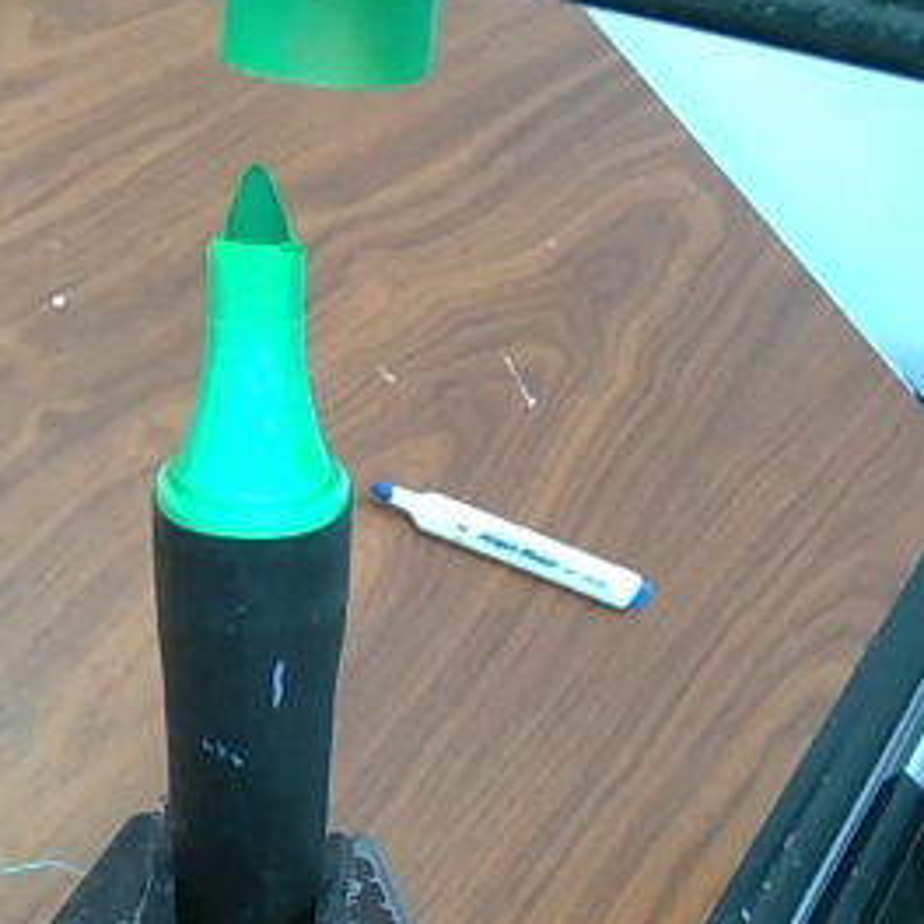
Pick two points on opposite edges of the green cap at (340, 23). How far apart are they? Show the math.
True span ~ 1.4 cm
Edge pixels: (225, 2), (432, 40)
Span in pixels = sqrt((432 - 225)**2 + (40 - 2)**2) = 210 px
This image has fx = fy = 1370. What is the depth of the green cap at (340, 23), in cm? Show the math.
Distance = focal length * true span / span in pixels = 1370 * 1.4 / 210 = 9.1 cm
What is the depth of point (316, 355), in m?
0.477
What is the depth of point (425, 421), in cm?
47.6
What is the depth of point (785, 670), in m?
0.522
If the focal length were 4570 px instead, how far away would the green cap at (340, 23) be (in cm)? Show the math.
Distance = focal length * true span / span in pixels = 4570 * 1.4 / 210 = 30.5 cm
